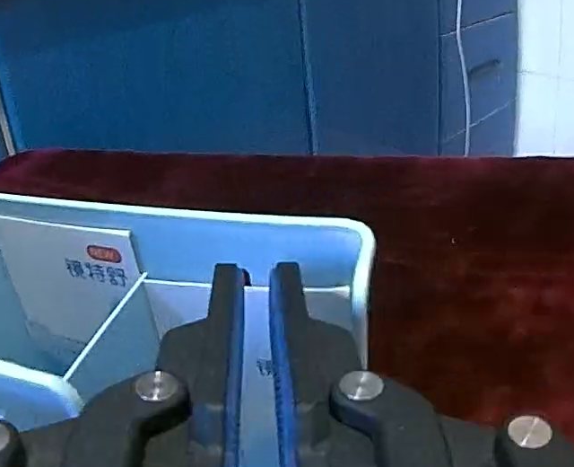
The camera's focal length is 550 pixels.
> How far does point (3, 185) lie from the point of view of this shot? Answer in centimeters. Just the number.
43.6
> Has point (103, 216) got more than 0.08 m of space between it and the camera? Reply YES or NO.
YES
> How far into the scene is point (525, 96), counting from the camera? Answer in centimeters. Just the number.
137.1
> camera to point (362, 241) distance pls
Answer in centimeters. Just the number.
12.9
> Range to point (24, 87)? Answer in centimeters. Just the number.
56.6
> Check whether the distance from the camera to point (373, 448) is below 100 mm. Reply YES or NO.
YES
